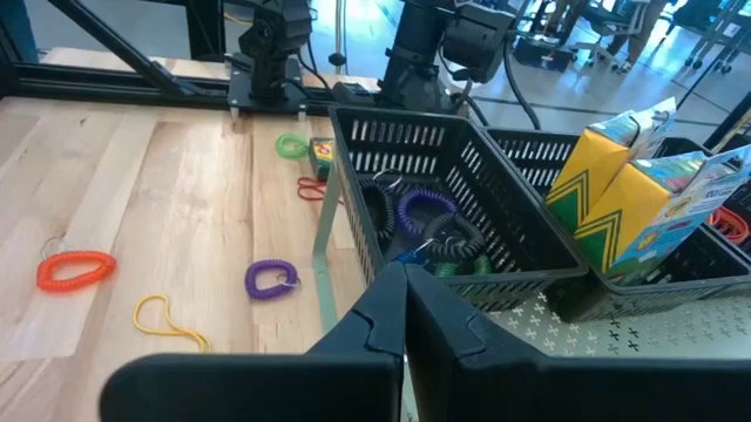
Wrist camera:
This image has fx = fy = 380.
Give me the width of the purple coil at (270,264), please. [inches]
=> 2.1
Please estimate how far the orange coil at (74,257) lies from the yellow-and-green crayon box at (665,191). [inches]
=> 18.3
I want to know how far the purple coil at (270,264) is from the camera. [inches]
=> 15.9
